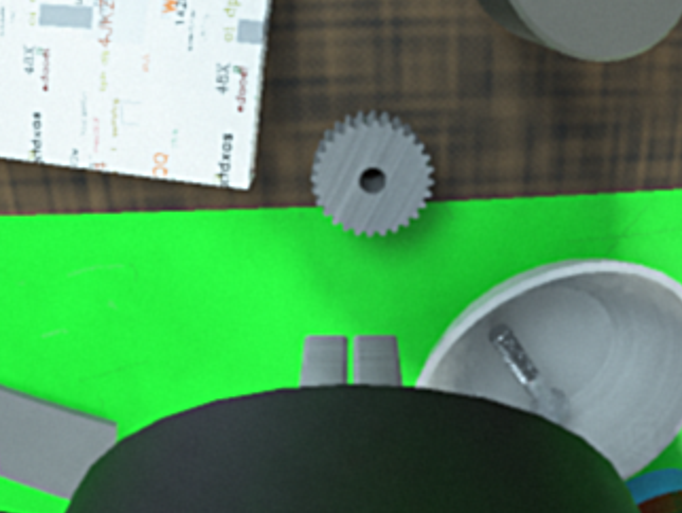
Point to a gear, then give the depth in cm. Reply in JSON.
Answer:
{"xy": [373, 193], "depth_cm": 17.7}

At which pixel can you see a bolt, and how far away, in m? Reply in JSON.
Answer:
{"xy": [530, 378], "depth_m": 0.207}

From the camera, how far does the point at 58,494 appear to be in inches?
10.02

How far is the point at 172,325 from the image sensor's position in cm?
21.4

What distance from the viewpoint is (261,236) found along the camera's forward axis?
19.8cm

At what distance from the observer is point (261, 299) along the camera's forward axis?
0.686ft

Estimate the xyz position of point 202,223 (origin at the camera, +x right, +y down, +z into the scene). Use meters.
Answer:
(-0.045, -0.010, 0.196)

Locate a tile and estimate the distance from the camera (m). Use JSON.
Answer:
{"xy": [45, 439], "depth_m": 0.238}

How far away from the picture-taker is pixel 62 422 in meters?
0.233

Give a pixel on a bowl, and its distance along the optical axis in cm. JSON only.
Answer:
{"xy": [587, 352], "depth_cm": 21.7}

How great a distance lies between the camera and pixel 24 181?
0.620 ft

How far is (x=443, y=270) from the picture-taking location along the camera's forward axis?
20.4cm

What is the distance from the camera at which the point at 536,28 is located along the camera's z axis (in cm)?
12.9
